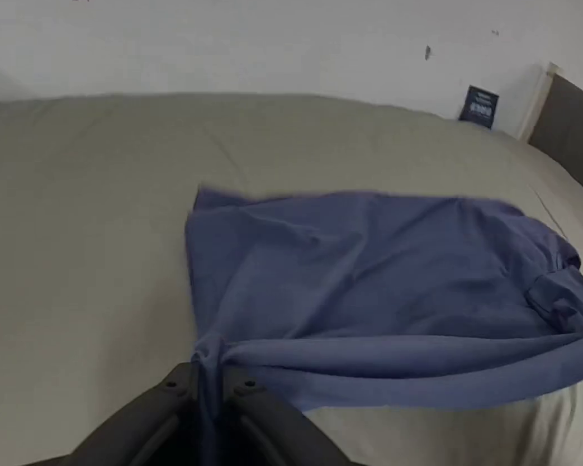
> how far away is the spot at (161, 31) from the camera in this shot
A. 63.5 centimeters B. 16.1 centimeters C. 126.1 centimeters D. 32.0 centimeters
A
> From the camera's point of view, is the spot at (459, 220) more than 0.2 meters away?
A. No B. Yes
B
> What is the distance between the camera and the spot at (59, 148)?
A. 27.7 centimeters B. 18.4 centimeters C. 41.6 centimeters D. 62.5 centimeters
C
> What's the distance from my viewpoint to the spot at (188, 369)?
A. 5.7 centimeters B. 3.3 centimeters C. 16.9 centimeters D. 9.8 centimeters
D
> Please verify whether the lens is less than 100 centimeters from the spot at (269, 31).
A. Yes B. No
A
